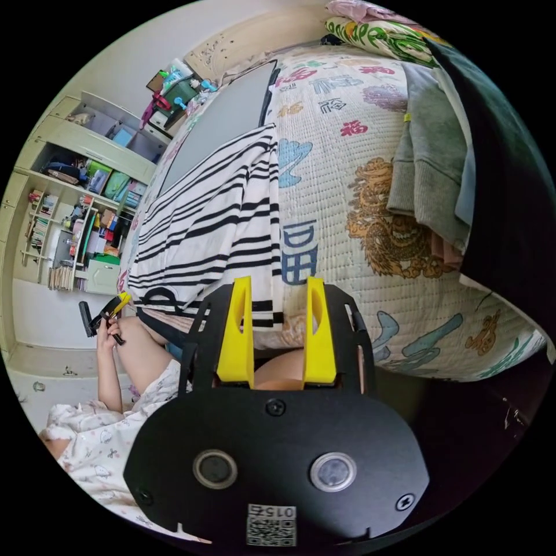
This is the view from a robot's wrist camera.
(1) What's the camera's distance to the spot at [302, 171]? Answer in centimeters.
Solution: The z-distance from the camera to the spot at [302, 171] is 27.0 cm.
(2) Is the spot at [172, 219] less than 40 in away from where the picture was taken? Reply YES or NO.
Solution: YES
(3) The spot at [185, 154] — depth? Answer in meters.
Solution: The distance from the camera to the spot at [185, 154] is 0.533 m.
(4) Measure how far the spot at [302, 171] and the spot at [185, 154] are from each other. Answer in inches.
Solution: The 3D distance between the spot at [302, 171] and the spot at [185, 154] comes to 25.5 in.
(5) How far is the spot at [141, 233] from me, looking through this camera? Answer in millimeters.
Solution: The camera is separated from the spot at [141, 233] by 613 mm.
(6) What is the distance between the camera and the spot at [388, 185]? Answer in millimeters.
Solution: The z-distance from the camera to the spot at [388, 185] is 191 mm.
